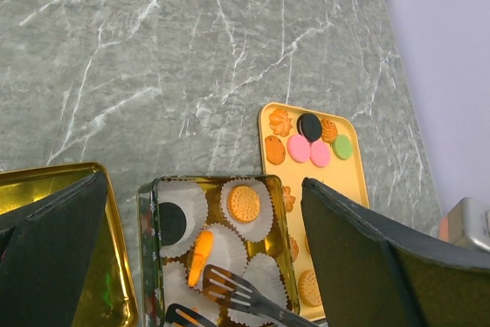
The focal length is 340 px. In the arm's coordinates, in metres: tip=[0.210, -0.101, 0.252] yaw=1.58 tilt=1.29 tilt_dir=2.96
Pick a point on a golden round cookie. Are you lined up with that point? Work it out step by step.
Golden round cookie: at (244, 201)
Going straight down, the gripper lands at: (80, 230)
Offset right in the image ≈ 0.189 m
Offset up in the image ≈ 0.047 m
Image right, in the arm's axes = (cos(yaw), sin(yaw)) = (cos(1.58), sin(1.58)) = (-0.009, 1.000)
Image up, in the arm's axes = (-sin(yaw), cos(yaw)) = (-1.000, -0.009)
Move = offset right × image right + offset up × image up = 0.189 × (-0.009, 1.000) + 0.047 × (-1.000, -0.009) = (-0.049, 0.189) m
Goal = tip + move = (0.210, -0.101) + (-0.049, 0.189) = (0.161, 0.088) m
Length of the move = √((-0.049)² + 0.189²) = 0.195 m
Lined up (within 0.02 m)? 0.195 ≥ 0.02, so no
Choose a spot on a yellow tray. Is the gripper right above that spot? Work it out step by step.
Yellow tray: at (106, 317)
Going straight down, the gripper lands at: (80, 230)
Offset right in the image ≈ 0.035 m
Offset up in the image ≈ -0.081 m
Image right, in the arm's axes = (cos(yaw), sin(yaw)) = (cos(1.58), sin(1.58)) = (-0.009, 1.000)
Image up, in the arm's axes = (-sin(yaw), cos(yaw)) = (-1.000, -0.009)
Move = offset right × image right + offset up × image up = 0.035 × (-0.009, 1.000) + (-0.081) × (-1.000, -0.009) = (0.081, 0.036) m
Goal = tip + move = (0.210, -0.101) + (0.081, 0.036) = (0.291, -0.065) m
Length of the move = √(0.081² + 0.036²) = 0.089 m
Lined up (within 0.02 m)? 0.089 ≥ 0.02, so no
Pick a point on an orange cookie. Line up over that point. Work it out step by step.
Orange cookie: at (274, 149)
Going straight down, the gripper lands at: (80, 230)
Offset right in the image ≈ 0.253 m
Offset up in the image ≈ 0.133 m
Image right, in the arm's axes = (cos(yaw), sin(yaw)) = (cos(1.58), sin(1.58)) = (-0.009, 1.000)
Image up, in the arm's axes = (-sin(yaw), cos(yaw)) = (-1.000, -0.009)
Move = offset right × image right + offset up × image up = 0.253 × (-0.009, 1.000) + 0.133 × (-1.000, -0.009) = (-0.135, 0.252) m
Goal = tip + move = (0.210, -0.101) + (-0.135, 0.252) = (0.075, 0.151) m
Length of the move = √((-0.135)² + 0.252²) = 0.286 m
Lined up already (within 0.02 m)? 0.286 ≥ 0.02, so no
